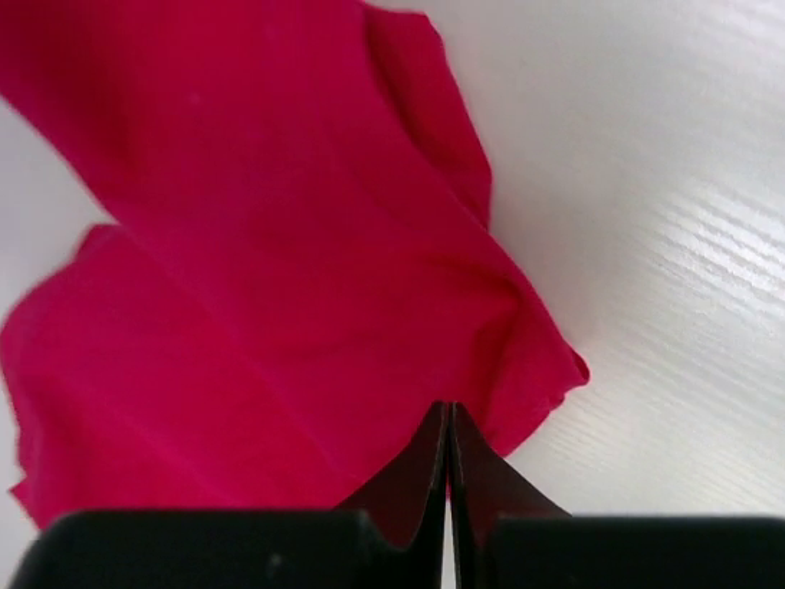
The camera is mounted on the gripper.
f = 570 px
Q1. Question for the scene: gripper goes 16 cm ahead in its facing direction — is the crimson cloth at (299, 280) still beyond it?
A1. Nope

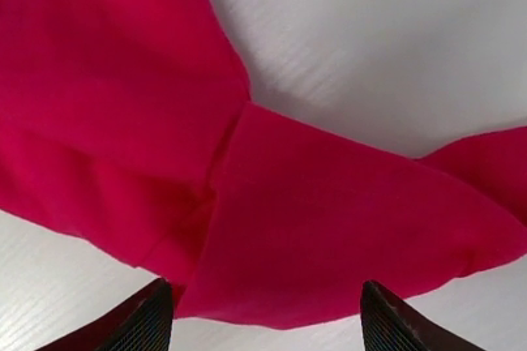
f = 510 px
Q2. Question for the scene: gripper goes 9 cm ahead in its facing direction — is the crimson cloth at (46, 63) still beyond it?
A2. Nope

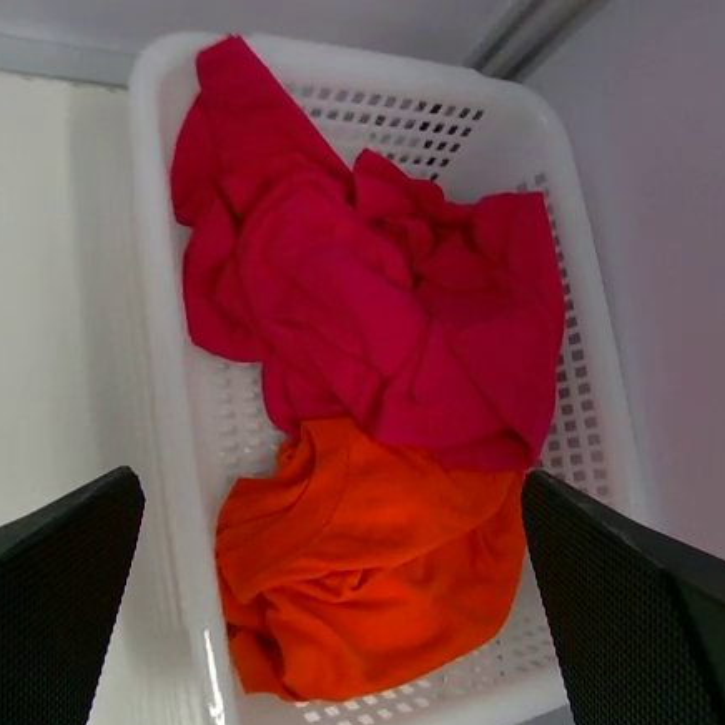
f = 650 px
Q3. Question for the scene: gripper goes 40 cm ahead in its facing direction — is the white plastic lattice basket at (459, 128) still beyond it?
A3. Nope

